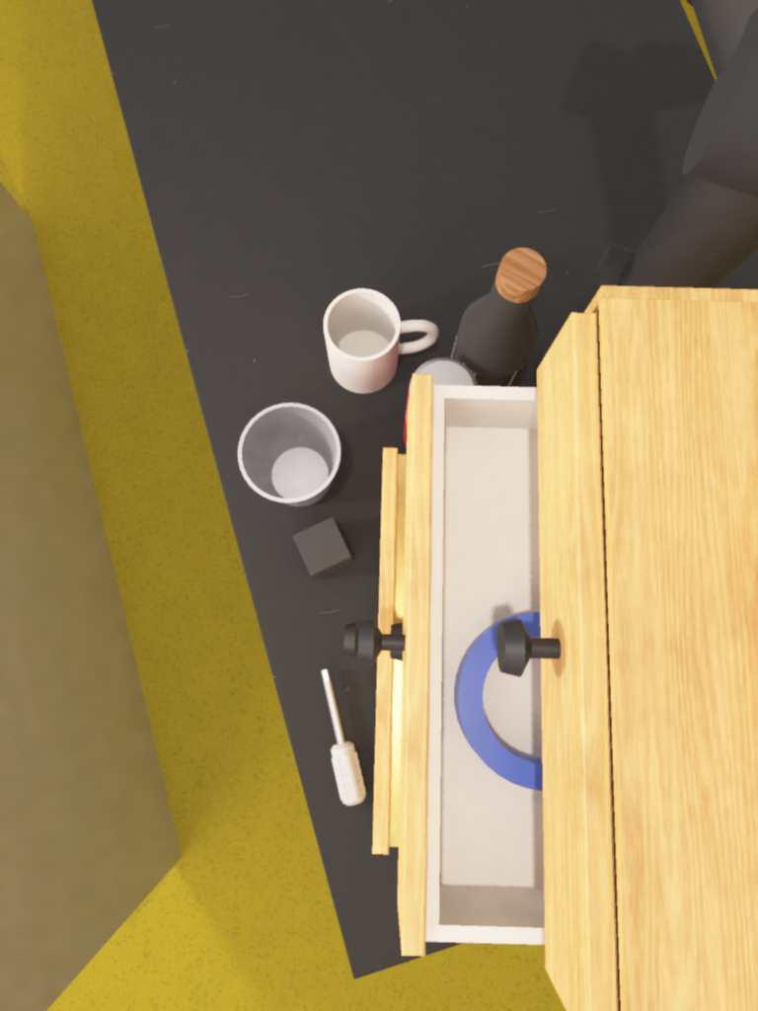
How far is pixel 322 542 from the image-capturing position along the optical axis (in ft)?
2.025

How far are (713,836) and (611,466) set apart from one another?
15.7 centimetres

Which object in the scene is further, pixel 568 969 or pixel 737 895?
pixel 568 969

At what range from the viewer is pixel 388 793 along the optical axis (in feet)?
1.766

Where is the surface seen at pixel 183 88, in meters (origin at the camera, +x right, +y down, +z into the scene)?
(-0.205, -0.436, 0.742)

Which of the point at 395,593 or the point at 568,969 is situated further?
the point at 395,593

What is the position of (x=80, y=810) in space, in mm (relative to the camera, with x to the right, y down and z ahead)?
(-404, 412, 959)

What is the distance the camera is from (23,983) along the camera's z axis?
0.730 m

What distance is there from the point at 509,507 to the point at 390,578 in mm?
131

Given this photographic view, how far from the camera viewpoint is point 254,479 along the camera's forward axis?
59.5 cm

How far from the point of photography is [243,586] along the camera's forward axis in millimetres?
1368

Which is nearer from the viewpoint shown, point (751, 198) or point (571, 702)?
point (571, 702)

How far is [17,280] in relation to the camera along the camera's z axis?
1312mm

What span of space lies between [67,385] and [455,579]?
1.199 meters

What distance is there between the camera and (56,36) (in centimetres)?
158.8

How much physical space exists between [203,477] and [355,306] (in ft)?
2.770

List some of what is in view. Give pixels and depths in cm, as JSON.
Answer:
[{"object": "cup", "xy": [289, 454], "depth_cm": 66.7}, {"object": "mug", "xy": [366, 336], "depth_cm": 68.9}]

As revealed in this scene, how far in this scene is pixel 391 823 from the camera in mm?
547
